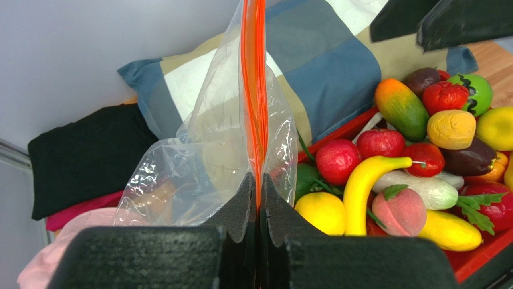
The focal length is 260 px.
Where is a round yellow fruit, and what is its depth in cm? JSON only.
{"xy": [319, 207], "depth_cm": 37.7}
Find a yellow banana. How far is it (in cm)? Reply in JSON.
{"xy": [378, 165], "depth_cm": 39.2}
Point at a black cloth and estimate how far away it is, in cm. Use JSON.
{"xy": [86, 155], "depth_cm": 56.0}
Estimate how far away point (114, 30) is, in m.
0.54
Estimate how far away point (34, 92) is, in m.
0.55
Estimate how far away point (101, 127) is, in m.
0.58
